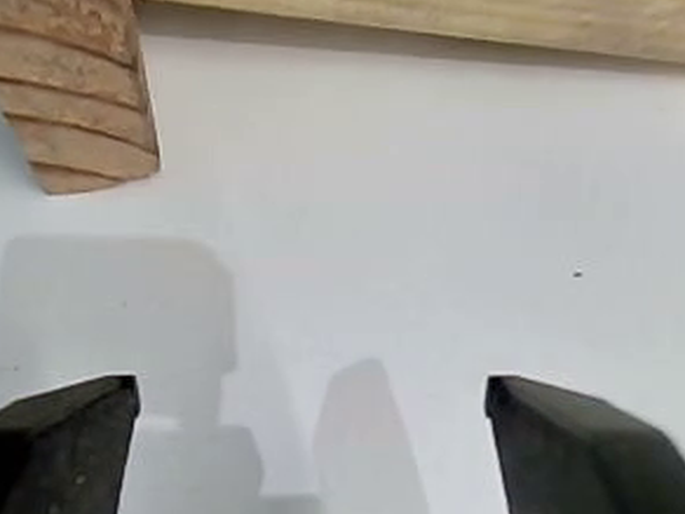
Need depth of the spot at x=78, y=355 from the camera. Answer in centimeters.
In camera coordinates, the spot at x=78, y=355 has a depth of 13.5 cm.
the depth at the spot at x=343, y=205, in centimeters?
Relative to the camera, the spot at x=343, y=205 sits at a depth of 15.9 cm.
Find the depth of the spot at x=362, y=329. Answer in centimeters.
The spot at x=362, y=329 is at a depth of 14.6 cm.
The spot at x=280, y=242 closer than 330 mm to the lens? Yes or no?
yes
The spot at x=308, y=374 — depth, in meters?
The spot at x=308, y=374 sits 0.140 m from the camera.
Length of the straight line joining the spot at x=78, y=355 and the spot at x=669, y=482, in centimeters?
The spot at x=78, y=355 and the spot at x=669, y=482 are 10.7 cm apart.
